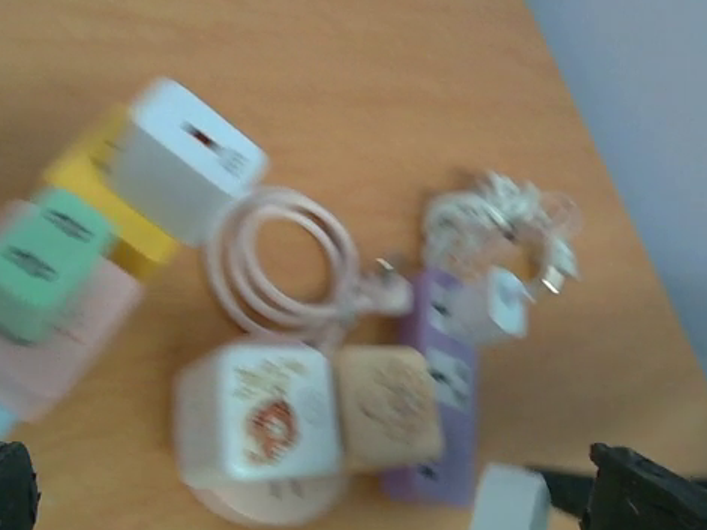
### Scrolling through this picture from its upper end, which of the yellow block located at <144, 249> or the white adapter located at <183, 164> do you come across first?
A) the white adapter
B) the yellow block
A)

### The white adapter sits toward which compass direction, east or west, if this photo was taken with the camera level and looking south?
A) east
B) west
A)

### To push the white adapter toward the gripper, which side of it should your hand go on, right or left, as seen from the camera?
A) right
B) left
B)

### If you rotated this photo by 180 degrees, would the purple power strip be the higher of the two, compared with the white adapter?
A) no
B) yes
B)

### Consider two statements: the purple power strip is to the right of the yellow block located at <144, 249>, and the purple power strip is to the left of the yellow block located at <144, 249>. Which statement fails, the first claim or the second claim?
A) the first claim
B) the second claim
B)

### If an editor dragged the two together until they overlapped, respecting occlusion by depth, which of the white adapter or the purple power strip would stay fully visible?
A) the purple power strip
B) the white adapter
B)

